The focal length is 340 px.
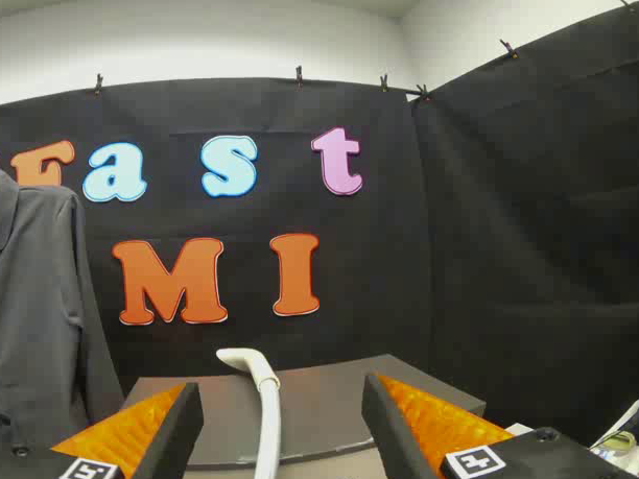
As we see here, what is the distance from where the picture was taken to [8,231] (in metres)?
0.350

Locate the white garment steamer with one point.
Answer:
[267,442]

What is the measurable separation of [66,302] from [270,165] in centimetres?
92.0

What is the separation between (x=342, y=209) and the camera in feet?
4.044

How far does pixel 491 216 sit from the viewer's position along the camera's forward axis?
104.0cm

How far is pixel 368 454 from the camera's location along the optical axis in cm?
31.5

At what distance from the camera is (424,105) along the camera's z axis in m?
1.311

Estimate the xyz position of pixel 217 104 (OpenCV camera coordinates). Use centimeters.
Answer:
(-37.4, -59.1, 114.3)

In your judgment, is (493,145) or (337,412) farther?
(493,145)

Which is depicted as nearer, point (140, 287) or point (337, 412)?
point (337, 412)

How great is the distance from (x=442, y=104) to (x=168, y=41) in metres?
1.310

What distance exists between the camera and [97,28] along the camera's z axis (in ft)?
3.584

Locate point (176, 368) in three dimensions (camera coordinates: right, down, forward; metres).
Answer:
(-0.490, 0.532, 1.031)

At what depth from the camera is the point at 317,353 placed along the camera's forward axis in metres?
1.167

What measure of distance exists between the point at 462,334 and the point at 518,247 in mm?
435

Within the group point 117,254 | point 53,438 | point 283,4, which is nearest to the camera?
point 53,438

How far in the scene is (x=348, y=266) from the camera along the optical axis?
122.1 cm

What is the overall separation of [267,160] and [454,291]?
2.933ft

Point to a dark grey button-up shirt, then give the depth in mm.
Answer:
[4, 317], 328 mm
